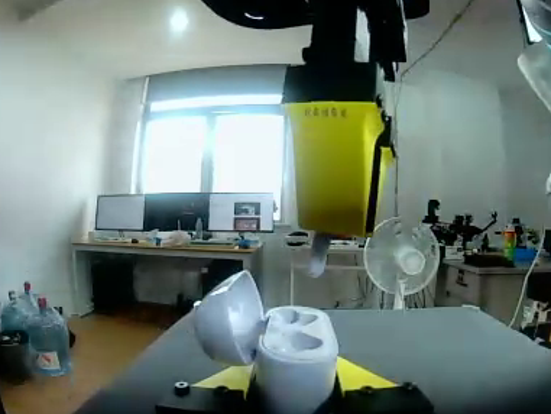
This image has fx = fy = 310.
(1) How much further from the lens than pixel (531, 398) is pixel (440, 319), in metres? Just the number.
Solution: 0.34
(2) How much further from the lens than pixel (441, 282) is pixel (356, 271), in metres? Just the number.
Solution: 0.84
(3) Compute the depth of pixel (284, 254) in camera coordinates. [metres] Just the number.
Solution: 2.71
